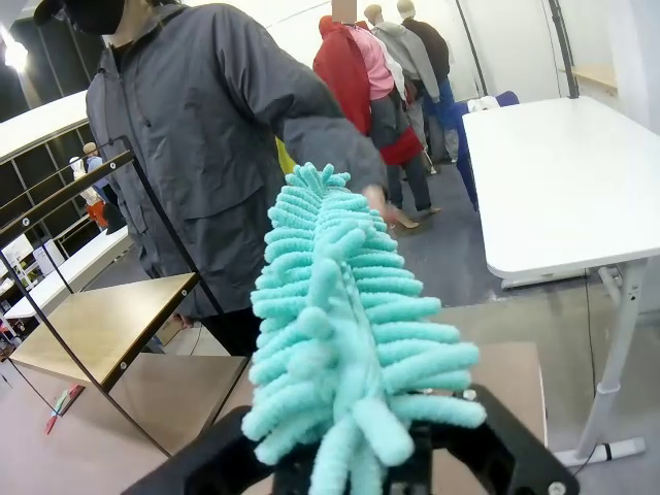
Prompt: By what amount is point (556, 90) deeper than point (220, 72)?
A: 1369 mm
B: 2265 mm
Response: B

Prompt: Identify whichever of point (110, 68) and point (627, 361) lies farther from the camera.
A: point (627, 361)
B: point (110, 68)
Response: A

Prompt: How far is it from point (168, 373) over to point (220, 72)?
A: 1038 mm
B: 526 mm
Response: B

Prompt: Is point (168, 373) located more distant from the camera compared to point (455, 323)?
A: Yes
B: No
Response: B

